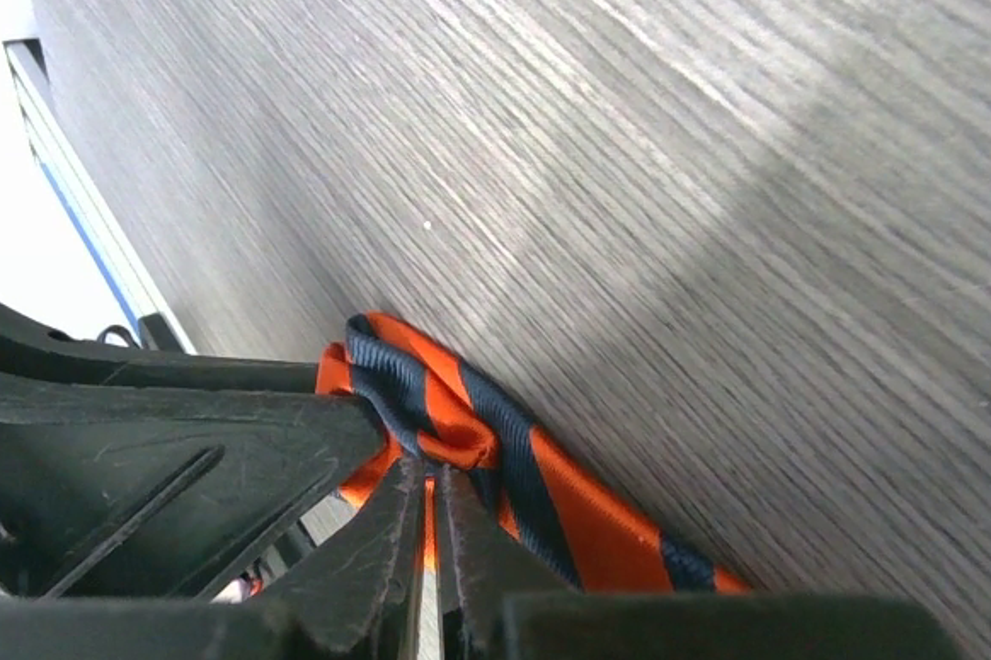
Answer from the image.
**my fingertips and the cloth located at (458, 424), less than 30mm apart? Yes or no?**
yes

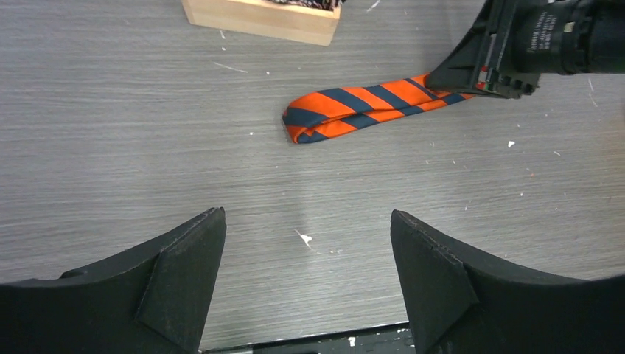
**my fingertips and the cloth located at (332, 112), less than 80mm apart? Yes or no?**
no

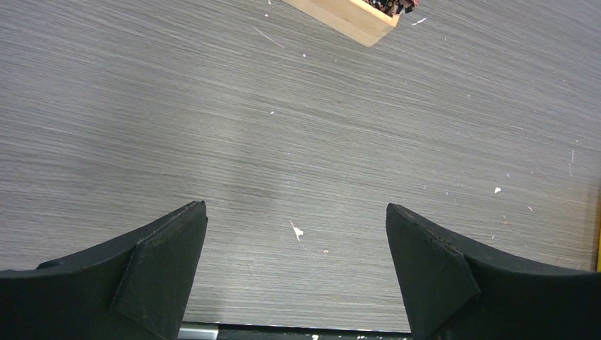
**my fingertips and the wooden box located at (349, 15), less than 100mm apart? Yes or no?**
no

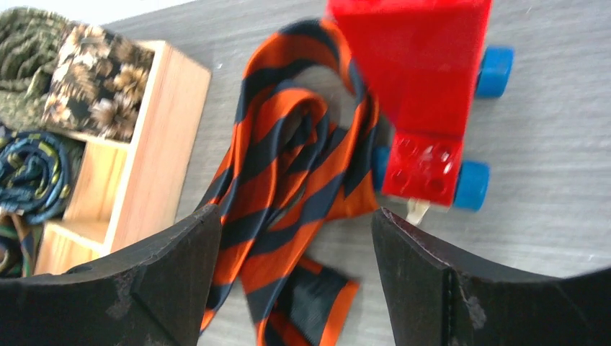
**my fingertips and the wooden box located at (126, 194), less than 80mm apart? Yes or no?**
no

